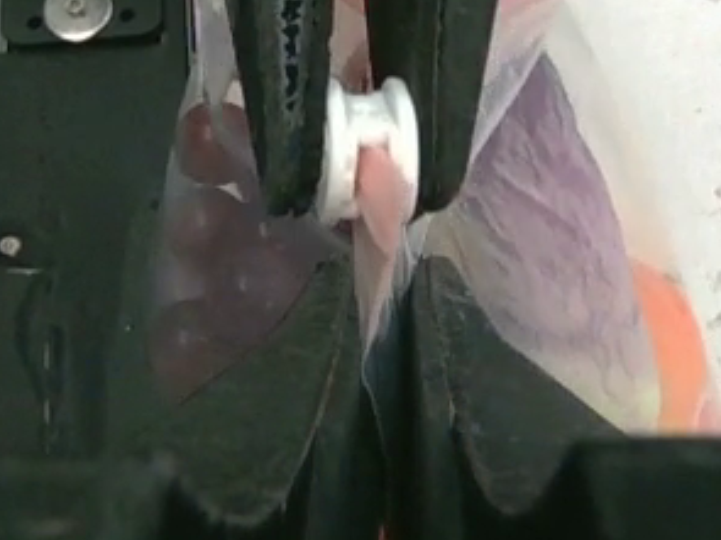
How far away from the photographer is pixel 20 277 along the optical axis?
439 millimetres

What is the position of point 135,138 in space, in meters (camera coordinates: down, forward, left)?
(-0.057, 0.452, 0.095)

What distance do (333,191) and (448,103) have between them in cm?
1.5

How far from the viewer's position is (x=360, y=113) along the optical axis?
108mm

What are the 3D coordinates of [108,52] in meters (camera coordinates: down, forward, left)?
(-0.095, 0.459, 0.109)

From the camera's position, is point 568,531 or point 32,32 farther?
point 32,32

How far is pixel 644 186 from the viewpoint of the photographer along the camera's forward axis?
0.457 m

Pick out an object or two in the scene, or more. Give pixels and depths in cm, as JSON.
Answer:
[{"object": "small white slider", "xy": [372, 130], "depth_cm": 10.8}]

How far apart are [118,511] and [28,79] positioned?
0.447 m

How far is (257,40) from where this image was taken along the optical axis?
10.4 cm

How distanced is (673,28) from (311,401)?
42.6 centimetres

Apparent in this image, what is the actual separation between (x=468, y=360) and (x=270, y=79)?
0.034 metres

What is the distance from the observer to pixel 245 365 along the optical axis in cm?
10.1

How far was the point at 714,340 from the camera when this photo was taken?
443 millimetres

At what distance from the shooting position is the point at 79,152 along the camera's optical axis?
450 millimetres

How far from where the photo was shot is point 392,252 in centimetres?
11.5
